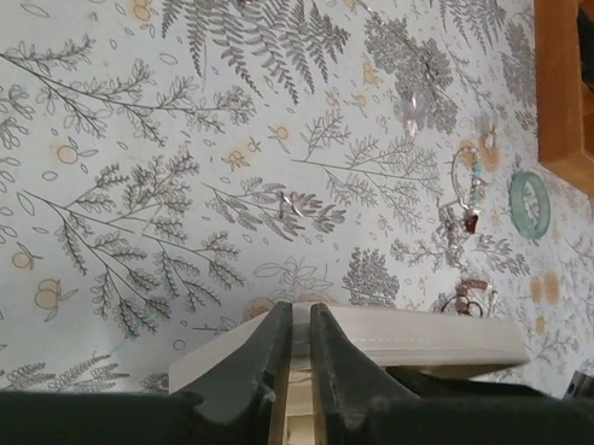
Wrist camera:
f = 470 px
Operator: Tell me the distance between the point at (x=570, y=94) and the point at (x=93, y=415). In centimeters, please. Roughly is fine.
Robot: ~62 cm
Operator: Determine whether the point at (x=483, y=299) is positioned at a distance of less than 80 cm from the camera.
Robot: yes
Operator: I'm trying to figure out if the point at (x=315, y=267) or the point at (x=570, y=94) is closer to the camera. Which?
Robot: The point at (x=315, y=267) is closer.
